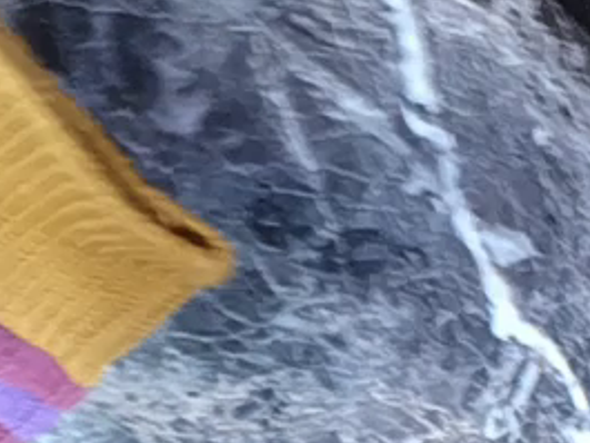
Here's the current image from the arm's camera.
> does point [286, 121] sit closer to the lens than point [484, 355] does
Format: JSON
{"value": true}
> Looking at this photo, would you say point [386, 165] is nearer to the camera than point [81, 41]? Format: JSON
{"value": false}
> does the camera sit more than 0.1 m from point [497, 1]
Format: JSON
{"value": true}
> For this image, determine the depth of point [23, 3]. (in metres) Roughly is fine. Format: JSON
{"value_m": 0.13}
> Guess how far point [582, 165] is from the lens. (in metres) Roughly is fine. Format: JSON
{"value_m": 0.16}
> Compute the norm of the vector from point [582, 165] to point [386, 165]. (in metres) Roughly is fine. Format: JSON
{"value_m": 0.05}
